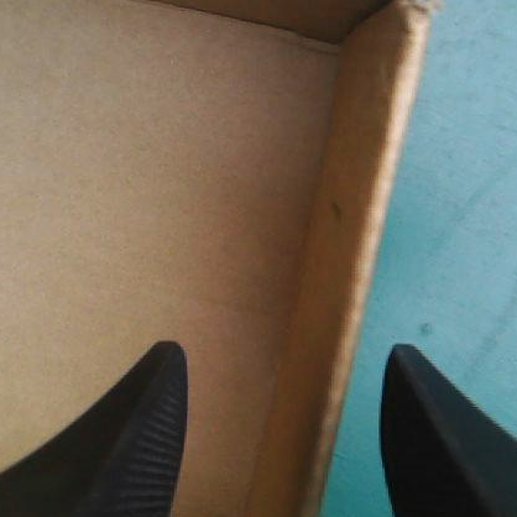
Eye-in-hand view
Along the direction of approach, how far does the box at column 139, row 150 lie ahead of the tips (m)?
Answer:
0.090
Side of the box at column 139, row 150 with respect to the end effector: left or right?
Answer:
left
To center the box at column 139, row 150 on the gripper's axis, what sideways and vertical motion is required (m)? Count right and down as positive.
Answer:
-0.046, -0.026
